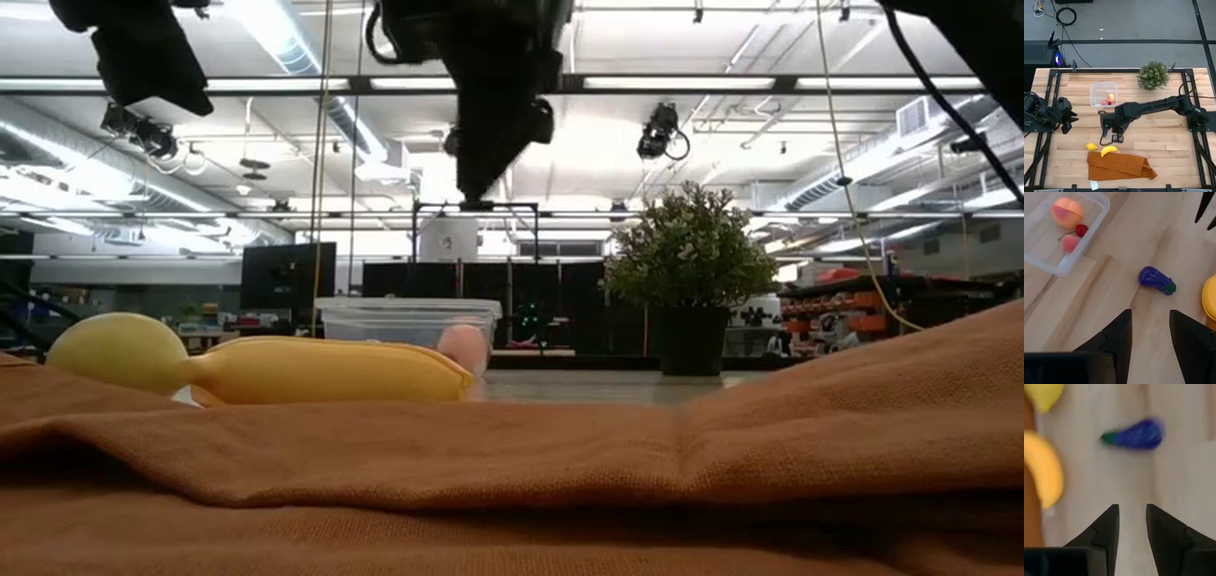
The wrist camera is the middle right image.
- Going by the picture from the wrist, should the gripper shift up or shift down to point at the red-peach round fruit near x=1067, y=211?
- Going by the hand-eye camera, the hand must shift toward the red-peach round fruit near x=1067, y=211 up.
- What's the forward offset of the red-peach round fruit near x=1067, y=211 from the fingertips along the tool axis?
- Depth-wise, along the approach, the red-peach round fruit near x=1067, y=211 lies in front of the fingers by 9.0 inches.
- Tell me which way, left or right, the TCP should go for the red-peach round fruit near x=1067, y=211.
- The lateral correction needed for the red-peach round fruit near x=1067, y=211 is to the left.
